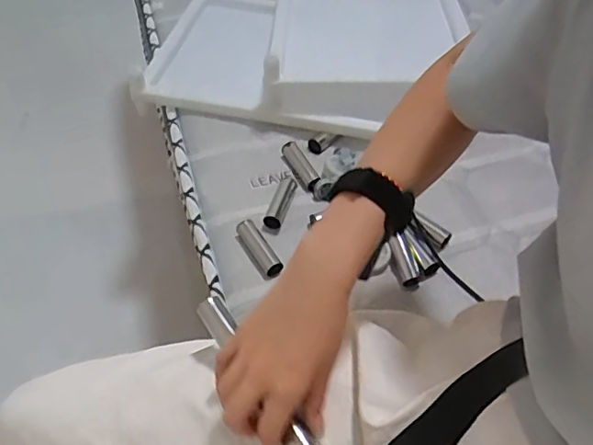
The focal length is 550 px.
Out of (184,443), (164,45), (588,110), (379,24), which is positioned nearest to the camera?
(588,110)

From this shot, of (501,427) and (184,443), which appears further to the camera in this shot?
(184,443)

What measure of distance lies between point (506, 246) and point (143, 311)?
0.699m

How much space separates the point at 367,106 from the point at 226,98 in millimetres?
348

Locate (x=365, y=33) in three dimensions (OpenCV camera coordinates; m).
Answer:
(0.133, -0.362, 1.060)

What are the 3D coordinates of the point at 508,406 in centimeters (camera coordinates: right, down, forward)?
(13.3, 11.5, 34.7)

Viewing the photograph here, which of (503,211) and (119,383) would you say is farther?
(503,211)

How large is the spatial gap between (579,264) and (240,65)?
2.608 feet

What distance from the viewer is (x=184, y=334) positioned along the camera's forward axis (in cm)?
106.8

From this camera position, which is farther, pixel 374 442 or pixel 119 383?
pixel 119 383

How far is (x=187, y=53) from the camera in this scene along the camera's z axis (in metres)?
0.922

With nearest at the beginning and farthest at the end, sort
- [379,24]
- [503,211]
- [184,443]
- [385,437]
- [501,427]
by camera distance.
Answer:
[501,427], [385,437], [184,443], [503,211], [379,24]

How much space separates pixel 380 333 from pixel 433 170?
136 millimetres

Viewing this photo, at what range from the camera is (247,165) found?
74.6 centimetres

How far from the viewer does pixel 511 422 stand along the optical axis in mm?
340

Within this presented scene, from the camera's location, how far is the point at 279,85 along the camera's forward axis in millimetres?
744

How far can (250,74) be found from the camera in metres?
1.010

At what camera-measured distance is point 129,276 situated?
110.8 centimetres

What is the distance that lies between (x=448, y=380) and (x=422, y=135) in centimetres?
17.8

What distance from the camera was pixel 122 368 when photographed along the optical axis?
0.507 meters

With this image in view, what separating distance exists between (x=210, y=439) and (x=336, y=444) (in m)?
0.098

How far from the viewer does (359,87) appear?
0.741 metres

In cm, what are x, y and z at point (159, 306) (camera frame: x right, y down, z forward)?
(-26.8, 16.4, 107.8)
